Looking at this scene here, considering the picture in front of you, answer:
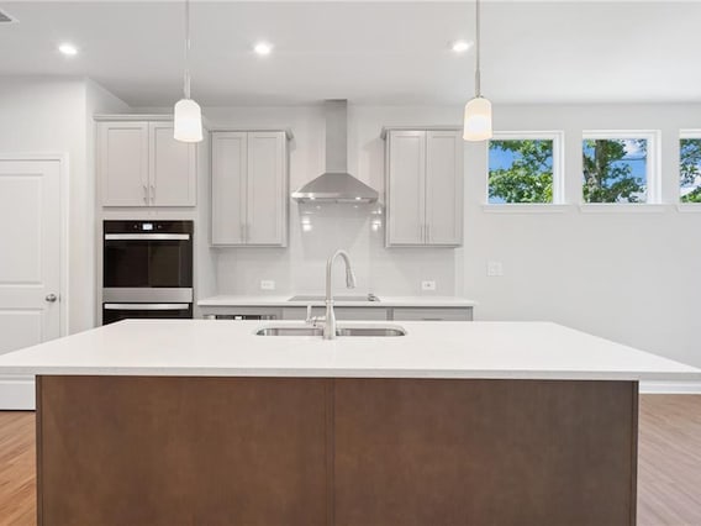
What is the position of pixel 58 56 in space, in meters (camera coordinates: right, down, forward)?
(-2.07, -1.46, 3.33)

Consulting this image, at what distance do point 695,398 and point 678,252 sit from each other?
1316mm

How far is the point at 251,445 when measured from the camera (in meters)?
1.64

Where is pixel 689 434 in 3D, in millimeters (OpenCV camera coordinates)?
(2404, 1214, 3478)

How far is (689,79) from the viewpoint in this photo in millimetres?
3929

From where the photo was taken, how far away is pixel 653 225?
179 inches

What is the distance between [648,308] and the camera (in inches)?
179

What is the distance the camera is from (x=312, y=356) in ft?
5.49

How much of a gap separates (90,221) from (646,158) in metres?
5.01

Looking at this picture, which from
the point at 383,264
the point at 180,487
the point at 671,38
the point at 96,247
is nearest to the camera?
the point at 180,487

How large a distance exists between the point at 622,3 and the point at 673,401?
332 cm

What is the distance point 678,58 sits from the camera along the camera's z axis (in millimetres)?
3503

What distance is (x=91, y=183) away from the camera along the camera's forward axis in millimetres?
3761

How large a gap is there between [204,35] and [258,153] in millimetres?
1211

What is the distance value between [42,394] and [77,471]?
290 mm

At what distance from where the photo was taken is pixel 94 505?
63.8 inches

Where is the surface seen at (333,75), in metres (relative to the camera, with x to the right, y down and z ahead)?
(-0.13, -1.46, 3.72)

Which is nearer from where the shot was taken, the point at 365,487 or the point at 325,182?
the point at 365,487

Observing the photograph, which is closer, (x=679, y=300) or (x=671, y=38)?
(x=671, y=38)

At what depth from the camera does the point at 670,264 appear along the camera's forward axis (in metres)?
4.55

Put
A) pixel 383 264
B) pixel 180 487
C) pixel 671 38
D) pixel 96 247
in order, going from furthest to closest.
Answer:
pixel 383 264
pixel 96 247
pixel 671 38
pixel 180 487

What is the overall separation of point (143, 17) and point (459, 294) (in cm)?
332

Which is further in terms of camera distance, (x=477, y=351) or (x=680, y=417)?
(x=680, y=417)
